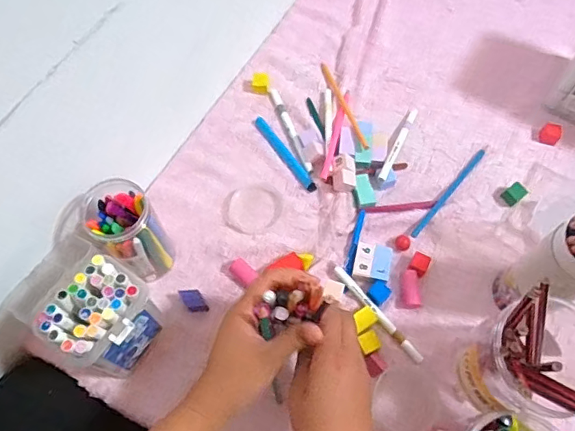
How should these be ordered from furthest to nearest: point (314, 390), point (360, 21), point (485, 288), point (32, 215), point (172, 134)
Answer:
point (360, 21), point (172, 134), point (485, 288), point (32, 215), point (314, 390)

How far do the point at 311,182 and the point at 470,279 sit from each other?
0.220 meters

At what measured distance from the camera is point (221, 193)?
0.618 metres

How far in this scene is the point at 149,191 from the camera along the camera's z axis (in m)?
0.611

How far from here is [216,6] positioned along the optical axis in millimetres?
583

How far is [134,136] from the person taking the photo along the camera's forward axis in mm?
556

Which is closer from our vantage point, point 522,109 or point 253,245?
point 253,245

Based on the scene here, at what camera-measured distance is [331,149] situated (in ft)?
2.022

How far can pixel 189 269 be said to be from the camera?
575mm

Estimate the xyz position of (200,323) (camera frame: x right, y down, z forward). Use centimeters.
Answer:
(-9.4, 11.7, 54.6)

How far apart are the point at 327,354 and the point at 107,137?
1.004 ft

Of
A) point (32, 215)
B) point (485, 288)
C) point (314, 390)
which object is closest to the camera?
point (314, 390)

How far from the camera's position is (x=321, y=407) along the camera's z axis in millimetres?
387

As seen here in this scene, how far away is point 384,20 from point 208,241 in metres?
0.428

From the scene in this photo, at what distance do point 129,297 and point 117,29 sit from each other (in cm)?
23.7

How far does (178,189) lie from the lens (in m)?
0.621

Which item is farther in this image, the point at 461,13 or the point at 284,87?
the point at 461,13

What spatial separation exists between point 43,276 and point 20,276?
2.8 cm

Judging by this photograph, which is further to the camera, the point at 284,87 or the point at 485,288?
the point at 284,87

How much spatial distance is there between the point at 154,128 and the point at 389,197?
291 mm

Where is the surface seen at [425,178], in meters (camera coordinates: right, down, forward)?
(0.175, -0.046, 0.625)

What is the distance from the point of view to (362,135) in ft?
2.077

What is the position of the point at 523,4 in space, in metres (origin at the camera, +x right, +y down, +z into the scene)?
(0.376, -0.336, 0.780)
